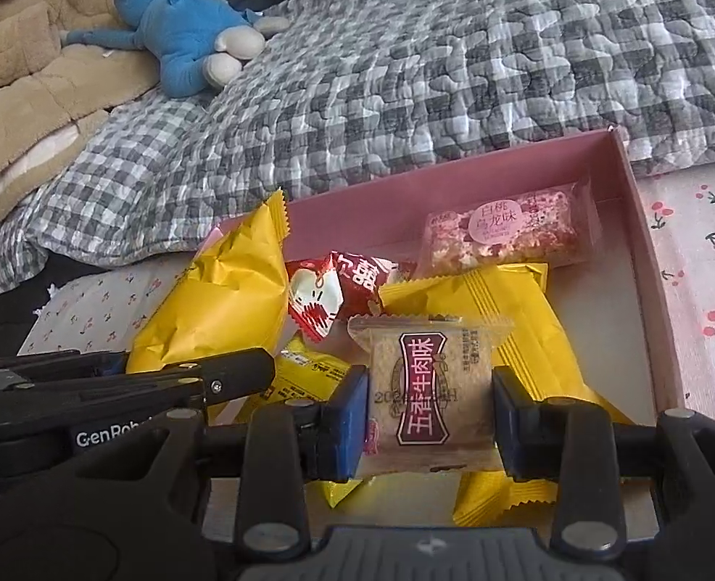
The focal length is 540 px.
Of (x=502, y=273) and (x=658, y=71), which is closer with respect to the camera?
(x=502, y=273)

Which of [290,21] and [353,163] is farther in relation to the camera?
[290,21]

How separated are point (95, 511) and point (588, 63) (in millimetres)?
302

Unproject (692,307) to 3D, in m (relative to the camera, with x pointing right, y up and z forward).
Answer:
(0.142, -0.009, 0.199)

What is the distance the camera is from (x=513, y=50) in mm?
292

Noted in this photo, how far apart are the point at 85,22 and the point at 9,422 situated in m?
0.969

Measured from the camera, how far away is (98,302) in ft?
1.540

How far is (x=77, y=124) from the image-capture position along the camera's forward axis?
68.3 centimetres

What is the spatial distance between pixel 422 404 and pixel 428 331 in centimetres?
1.8

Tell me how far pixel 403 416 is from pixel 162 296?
33.6cm

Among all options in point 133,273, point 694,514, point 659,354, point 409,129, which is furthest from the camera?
point 133,273

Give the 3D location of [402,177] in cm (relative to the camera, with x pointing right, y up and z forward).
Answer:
(2.4, 6.1, 28.5)

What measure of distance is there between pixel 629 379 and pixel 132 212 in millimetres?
476

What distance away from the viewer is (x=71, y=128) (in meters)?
0.681

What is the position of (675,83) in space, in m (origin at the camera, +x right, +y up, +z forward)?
(0.167, 0.109, 0.235)

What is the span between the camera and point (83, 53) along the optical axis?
0.746 m

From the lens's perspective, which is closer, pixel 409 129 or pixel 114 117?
pixel 409 129

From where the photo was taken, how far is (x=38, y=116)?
655 mm

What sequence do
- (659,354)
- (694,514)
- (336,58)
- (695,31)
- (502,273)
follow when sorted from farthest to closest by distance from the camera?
1. (336,58)
2. (695,31)
3. (502,273)
4. (659,354)
5. (694,514)

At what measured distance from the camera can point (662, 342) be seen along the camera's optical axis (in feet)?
0.537

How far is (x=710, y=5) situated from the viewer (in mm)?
229

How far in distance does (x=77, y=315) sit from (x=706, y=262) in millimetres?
505

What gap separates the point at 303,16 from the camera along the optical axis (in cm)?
65.9
